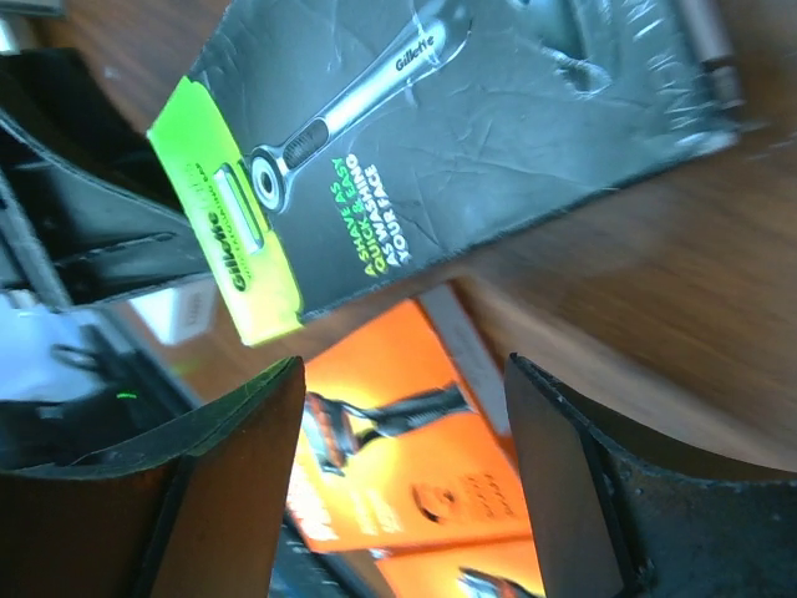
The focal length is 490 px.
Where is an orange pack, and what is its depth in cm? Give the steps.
Pixel: (400, 466)
Edges: (323, 354), (432, 543)
Apparent size = sqrt((432 - 323)**2 + (543 - 354)**2) = 218 px
Physical size ~ 10.0 cm
Distance from the camera = focal length * physical size / apparent size = 490 * 10.0 / 218 = 22.5 cm
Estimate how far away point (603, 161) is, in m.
0.095
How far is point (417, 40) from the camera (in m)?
0.112
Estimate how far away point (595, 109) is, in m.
0.093
